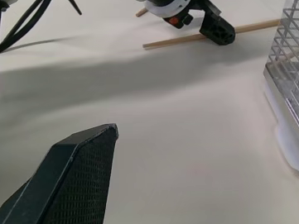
> Quick one: how much further out is point 177,108 than point 40,193? Roughly is fine. Use a full sentence.
The range offset of point 177,108 beyond point 40,193 is 26 cm.
> Quick one: how much further out is point 276,126 than point 103,163? Roughly is fine. Use a full sentence.
The range offset of point 276,126 beyond point 103,163 is 22 cm.
> Quick one: how much further out is point 92,85 than point 56,144? Roughly is fine. Use a full sentence.
The range offset of point 92,85 beyond point 56,144 is 26 cm.
